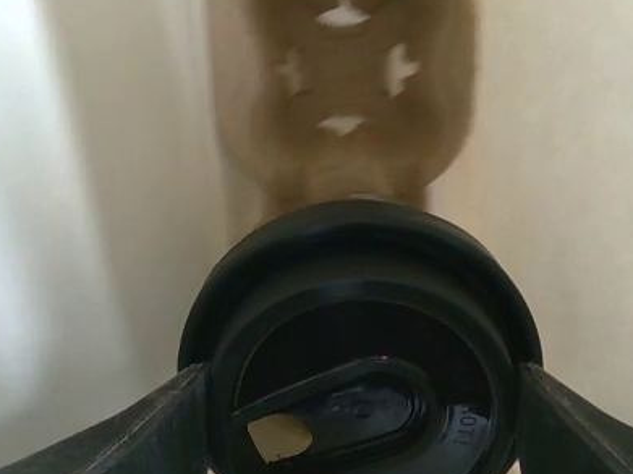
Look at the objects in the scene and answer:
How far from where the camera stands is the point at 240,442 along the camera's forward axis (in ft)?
0.456

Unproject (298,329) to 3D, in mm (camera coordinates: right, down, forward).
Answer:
(-4, 20, 137)

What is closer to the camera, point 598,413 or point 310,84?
point 598,413

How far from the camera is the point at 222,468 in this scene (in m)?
0.139

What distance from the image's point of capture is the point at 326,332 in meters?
0.137

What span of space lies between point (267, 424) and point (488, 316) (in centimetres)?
5.6

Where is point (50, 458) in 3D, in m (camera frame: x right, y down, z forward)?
(-0.037, 0.031, 0.090)

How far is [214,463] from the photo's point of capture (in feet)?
0.456

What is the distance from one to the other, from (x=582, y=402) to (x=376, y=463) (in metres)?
0.052

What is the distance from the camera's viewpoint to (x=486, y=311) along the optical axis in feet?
0.445

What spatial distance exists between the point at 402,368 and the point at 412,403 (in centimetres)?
1.1

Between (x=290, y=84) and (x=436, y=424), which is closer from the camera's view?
(x=436, y=424)

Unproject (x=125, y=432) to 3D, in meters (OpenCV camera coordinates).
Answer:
(-0.030, 0.031, 0.099)

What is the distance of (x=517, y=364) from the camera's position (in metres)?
0.139

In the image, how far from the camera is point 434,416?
138 millimetres

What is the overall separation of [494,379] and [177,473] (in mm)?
68

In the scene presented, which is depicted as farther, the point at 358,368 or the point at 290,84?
the point at 290,84

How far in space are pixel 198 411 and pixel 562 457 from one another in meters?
0.071

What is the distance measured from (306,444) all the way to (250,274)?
0.141ft

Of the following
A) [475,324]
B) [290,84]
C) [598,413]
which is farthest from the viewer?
[290,84]

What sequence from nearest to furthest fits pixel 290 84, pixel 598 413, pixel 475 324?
pixel 598 413 → pixel 475 324 → pixel 290 84

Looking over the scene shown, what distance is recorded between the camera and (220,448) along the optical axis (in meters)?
0.138

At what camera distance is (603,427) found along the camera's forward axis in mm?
96
